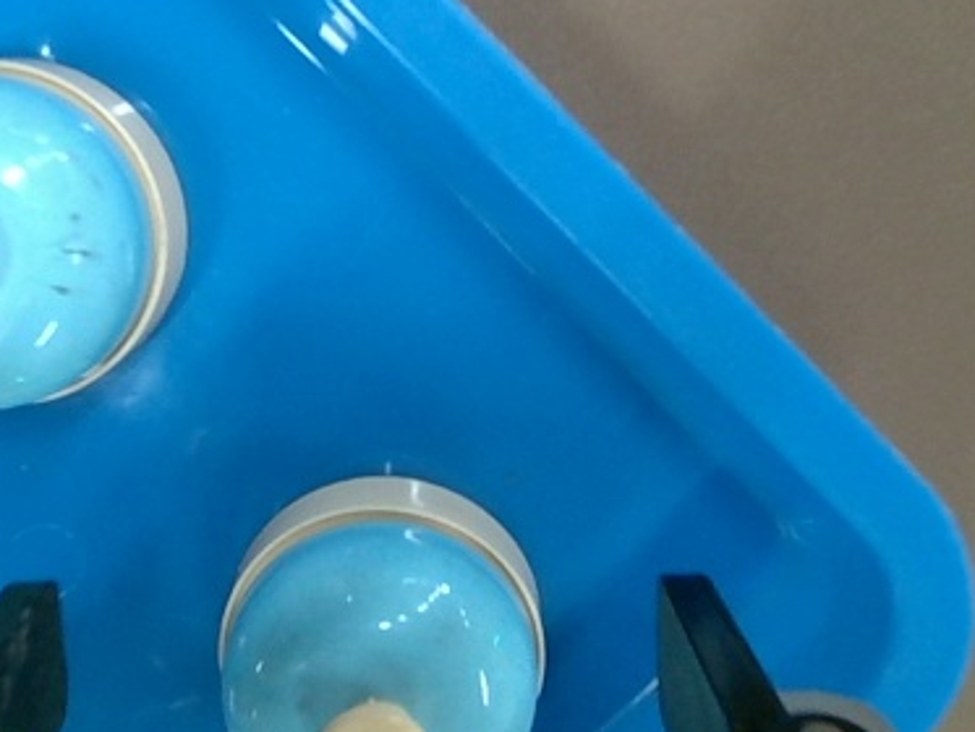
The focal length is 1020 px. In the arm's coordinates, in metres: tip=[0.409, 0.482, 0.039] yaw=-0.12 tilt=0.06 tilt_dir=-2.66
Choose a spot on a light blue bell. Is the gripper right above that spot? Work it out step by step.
Light blue bell: at (382, 652)
Spot straight below the gripper: (369, 552)
Offset right in the image ~ 0.003 m
Offset up in the image ~ -0.014 m
Image right, in the arm's axes = (cos(yaw), sin(yaw)) = (cos(-0.12), sin(-0.12)) = (0.993, -0.120)
Image up, in the arm's axes = (-sin(yaw), cos(yaw)) = (0.120, 0.993)
Move = offset right * image right + offset up * image up = 0.003 * (0.993, -0.120) + (-0.014) * (0.120, 0.993) = (0.001, -0.014) m
New position = tip + move = (0.409, 0.482) + (0.001, -0.014) = (0.410, 0.468) m
Distance to move = sqrt(0.001**2 + (-0.014)**2) = 0.014 m
Lined up (within 0.02 m)? 0.014 < 0.02, so yes
